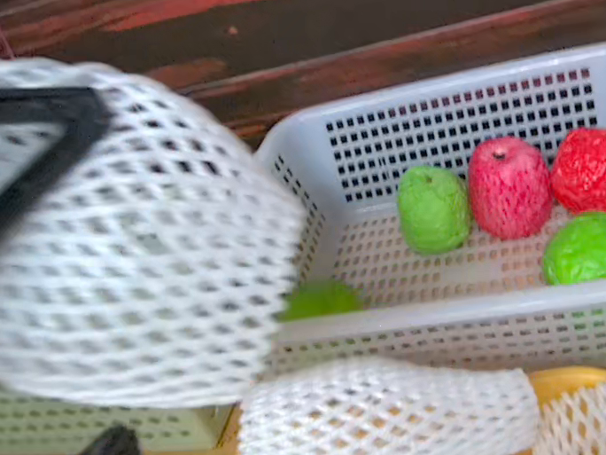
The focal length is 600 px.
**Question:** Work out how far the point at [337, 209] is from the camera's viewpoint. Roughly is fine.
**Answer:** It's roughly 23 in from the lens.

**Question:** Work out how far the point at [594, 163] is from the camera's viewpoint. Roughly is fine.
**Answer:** It's roughly 16 in from the lens.

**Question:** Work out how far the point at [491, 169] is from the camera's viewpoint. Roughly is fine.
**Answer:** It's roughly 18 in from the lens.

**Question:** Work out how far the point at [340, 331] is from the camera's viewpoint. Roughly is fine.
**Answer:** It's roughly 14 in from the lens.

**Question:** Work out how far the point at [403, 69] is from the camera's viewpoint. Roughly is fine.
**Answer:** It's roughly 21 in from the lens.

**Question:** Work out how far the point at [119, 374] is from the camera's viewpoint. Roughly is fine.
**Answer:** It's roughly 8 in from the lens.

